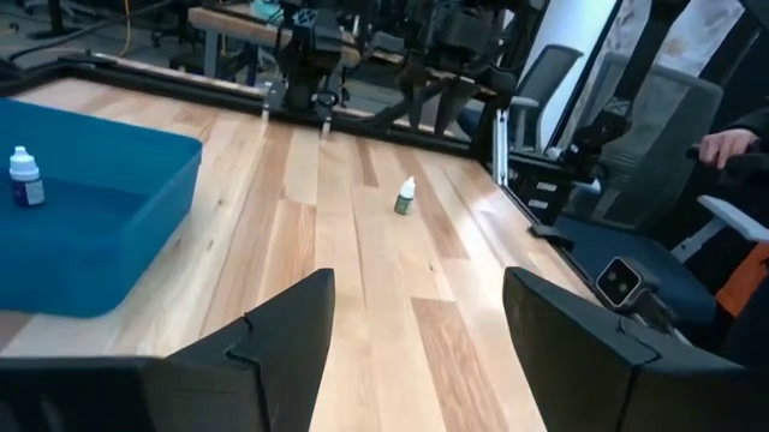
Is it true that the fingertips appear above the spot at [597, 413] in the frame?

Yes.

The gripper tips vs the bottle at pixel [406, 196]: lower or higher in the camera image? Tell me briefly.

The gripper tips are lower in the camera image.

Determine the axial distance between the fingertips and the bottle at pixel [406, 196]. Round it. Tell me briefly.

Approximately 37 cm.

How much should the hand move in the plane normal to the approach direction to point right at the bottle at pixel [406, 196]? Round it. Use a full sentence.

It's 1 cm to the right and 8 cm down in the gripper's frame.

